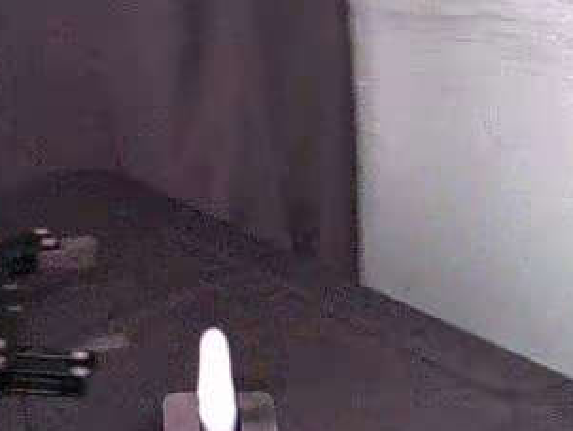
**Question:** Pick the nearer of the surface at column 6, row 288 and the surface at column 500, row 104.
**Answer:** The surface at column 6, row 288.

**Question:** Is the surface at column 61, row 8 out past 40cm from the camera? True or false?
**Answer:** True

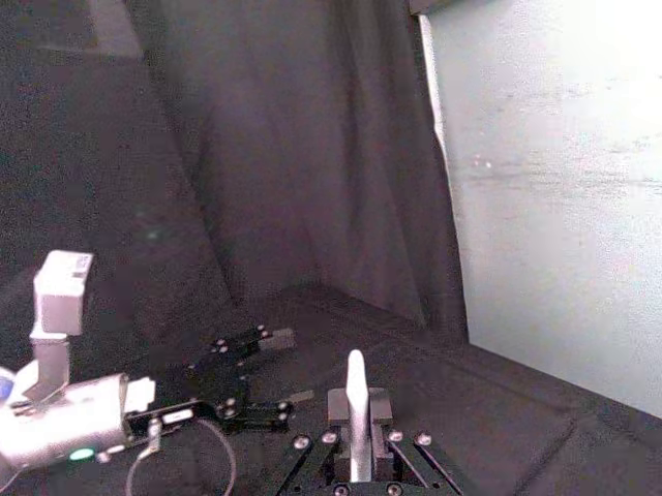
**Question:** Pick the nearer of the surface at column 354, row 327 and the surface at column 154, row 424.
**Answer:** The surface at column 154, row 424.

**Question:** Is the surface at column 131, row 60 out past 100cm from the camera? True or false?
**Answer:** False

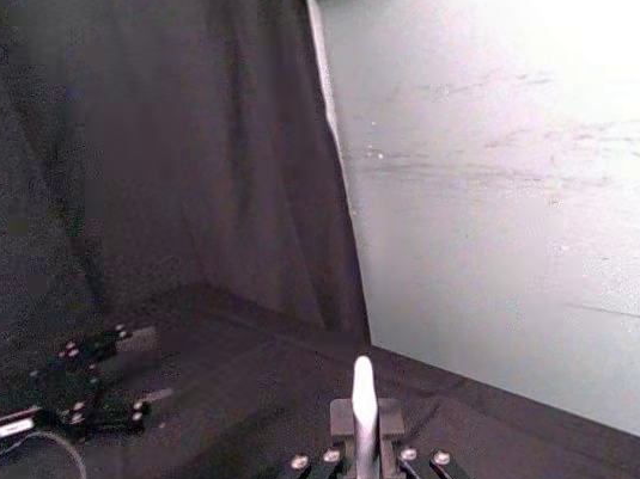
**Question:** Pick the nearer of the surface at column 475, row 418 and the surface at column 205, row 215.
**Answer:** The surface at column 475, row 418.

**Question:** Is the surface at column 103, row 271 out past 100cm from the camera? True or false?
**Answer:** False

